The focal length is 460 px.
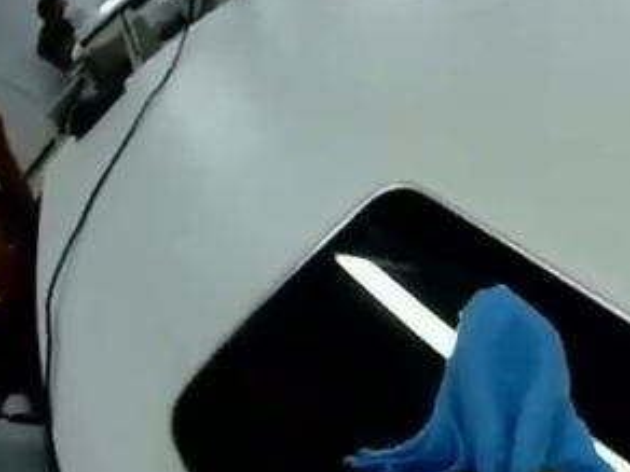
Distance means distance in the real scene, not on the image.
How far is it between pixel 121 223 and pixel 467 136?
0.252m

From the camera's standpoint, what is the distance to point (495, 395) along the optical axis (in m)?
0.100

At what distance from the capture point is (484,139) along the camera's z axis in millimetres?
201

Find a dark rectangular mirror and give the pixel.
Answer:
(285, 373)

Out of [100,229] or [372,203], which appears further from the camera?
[100,229]

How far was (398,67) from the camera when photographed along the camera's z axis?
27.6cm

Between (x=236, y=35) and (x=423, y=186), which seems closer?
(x=423, y=186)

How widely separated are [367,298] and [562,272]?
7.3 cm

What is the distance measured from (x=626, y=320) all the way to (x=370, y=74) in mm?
224

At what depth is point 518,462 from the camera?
88mm

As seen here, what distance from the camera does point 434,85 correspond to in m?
0.247

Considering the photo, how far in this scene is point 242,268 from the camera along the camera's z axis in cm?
22.3

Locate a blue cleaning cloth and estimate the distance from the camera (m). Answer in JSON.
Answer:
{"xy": [501, 384], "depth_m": 0.101}

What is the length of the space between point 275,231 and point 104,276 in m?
0.148

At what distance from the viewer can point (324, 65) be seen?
1.059 feet

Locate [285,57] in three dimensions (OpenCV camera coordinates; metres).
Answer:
(-0.034, -0.149, 0.368)

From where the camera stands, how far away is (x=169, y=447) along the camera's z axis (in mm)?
183

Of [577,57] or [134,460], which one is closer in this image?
[134,460]

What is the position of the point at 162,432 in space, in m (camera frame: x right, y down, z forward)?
(-0.076, 0.084, 0.189)
